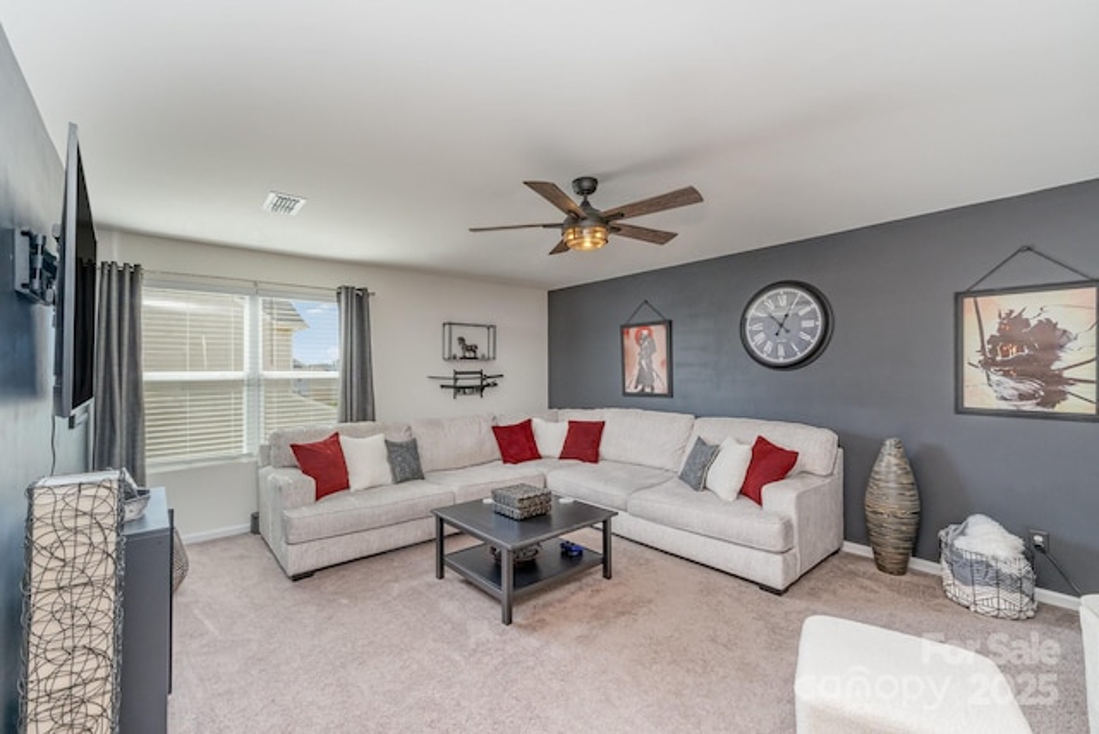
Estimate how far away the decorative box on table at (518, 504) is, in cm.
313.9
